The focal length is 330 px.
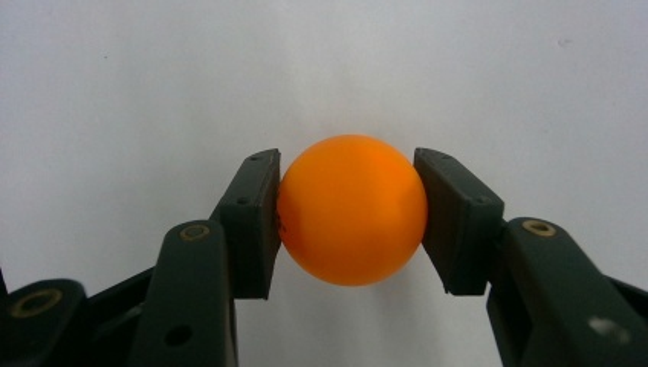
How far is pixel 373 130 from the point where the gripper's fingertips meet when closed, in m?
0.04

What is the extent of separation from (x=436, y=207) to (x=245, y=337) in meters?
0.10

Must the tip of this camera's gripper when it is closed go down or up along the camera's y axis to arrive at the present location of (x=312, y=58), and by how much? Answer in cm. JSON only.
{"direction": "up", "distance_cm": 5.6}

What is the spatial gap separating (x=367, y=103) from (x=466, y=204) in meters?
0.07

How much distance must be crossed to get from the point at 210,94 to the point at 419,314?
0.405ft

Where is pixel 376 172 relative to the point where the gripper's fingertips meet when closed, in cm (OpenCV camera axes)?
(0.5, -1.0, -2.4)

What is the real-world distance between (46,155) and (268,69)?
100 millimetres

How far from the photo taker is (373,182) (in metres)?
0.09

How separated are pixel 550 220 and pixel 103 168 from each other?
0.602 feet

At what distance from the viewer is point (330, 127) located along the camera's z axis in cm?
13.4

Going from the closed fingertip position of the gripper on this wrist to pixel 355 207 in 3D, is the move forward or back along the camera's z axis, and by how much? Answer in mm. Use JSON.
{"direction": "back", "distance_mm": 27}

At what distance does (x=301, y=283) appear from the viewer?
13.6 centimetres

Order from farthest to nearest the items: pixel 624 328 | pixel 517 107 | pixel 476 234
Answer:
pixel 517 107 → pixel 476 234 → pixel 624 328

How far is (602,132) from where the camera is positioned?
13.0cm

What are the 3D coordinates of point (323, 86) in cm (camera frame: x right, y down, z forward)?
(0.0, -3.9, 13.3)

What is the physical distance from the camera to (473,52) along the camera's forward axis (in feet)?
0.43

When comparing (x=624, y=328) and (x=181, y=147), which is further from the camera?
(x=181, y=147)

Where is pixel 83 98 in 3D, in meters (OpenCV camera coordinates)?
(-0.100, -0.035, 0.137)

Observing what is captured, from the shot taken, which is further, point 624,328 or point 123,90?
point 123,90

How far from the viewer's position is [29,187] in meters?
0.14

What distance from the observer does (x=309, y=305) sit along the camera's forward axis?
13.6cm

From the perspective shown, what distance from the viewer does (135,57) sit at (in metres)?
0.14

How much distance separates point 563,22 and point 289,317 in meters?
0.16

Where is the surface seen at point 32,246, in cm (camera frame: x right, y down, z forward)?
(-12.3, 2.7, 14.0)

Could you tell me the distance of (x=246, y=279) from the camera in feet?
0.26

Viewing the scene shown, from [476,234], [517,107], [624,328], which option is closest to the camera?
[624,328]

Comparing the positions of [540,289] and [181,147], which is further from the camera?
[181,147]
